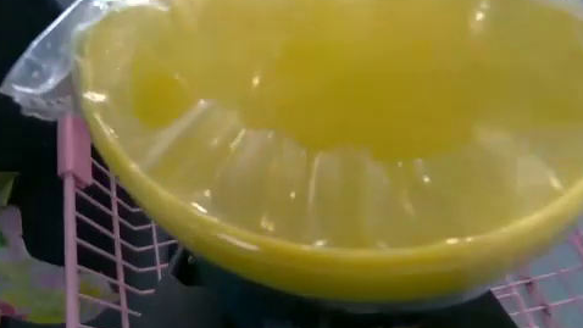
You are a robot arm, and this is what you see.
(1) How far into the scene is the spot at pixel column 15, row 322, counting from the camera? Use inches. Leave out the unit.
Solution: 18.0
(2) How far into the scene is the spot at pixel column 50, row 203, counting from the camera? Use inches. Leave out the unit.
Solution: 20.4
(3) How far into the scene is the spot at pixel column 22, row 6, counting from the camera? Use inches. Leave out the unit.
Solution: 14.0
